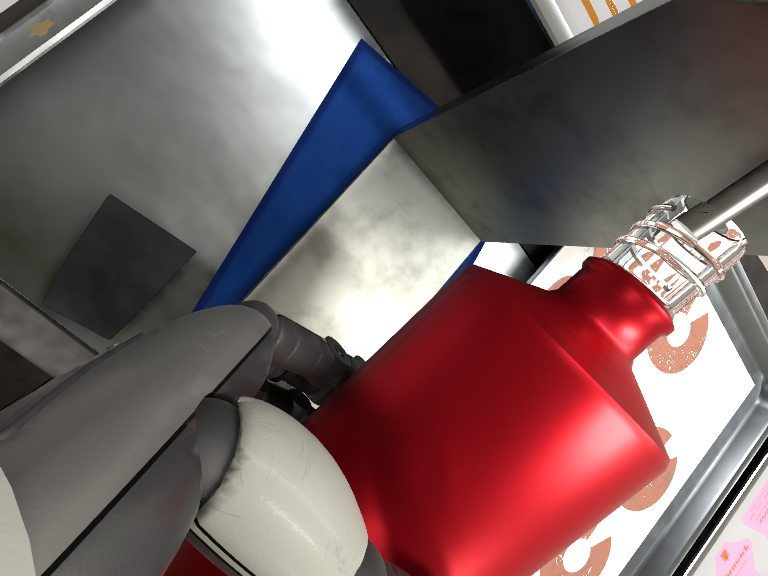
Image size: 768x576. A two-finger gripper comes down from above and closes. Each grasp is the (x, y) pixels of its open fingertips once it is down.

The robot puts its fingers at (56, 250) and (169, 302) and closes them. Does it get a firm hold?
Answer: Yes

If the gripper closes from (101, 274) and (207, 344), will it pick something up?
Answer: No

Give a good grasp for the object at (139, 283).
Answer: [[49, 240], [166, 313]]

